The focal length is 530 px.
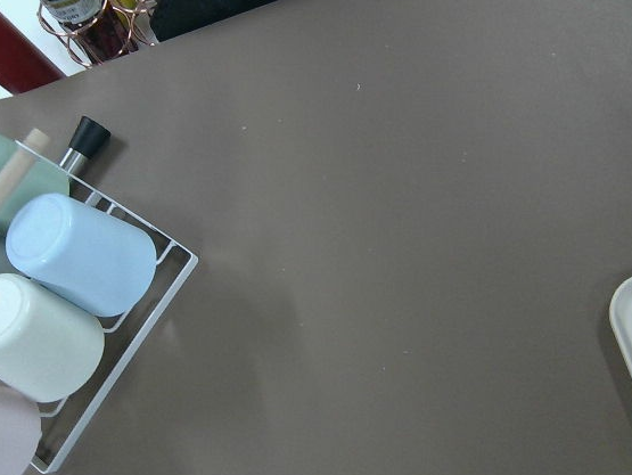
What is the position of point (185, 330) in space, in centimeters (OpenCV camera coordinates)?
(-11.7, 8.4, 47.1)

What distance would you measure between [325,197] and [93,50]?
0.361 metres

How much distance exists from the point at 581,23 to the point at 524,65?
6.7 cm

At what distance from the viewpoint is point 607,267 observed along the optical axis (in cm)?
42.9

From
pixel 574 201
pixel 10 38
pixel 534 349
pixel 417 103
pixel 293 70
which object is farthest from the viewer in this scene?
pixel 10 38

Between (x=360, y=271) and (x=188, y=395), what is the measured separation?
0.599ft

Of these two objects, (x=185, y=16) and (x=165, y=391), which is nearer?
(x=165, y=391)

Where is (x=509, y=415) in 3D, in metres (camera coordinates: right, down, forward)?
(0.148, 0.136, 0.408)

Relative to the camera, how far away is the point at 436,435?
16.23 inches

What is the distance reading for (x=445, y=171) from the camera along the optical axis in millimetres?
476

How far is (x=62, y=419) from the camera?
0.463 metres

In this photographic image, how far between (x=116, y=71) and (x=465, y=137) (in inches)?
14.68

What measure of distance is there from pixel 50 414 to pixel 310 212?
28.9cm

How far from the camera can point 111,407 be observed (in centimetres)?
46.1

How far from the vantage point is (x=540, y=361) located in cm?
41.6

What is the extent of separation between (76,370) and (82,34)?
1.372 feet

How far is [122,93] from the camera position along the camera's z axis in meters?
0.560

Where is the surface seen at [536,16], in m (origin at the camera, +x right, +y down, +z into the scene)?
(0.209, -0.209, 0.506)

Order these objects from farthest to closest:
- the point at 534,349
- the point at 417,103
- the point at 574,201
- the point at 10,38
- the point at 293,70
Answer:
the point at 10,38 → the point at 293,70 → the point at 417,103 → the point at 574,201 → the point at 534,349

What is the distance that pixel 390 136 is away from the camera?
1.623 ft

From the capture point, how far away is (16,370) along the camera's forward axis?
34.6 cm

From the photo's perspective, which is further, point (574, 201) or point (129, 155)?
point (129, 155)
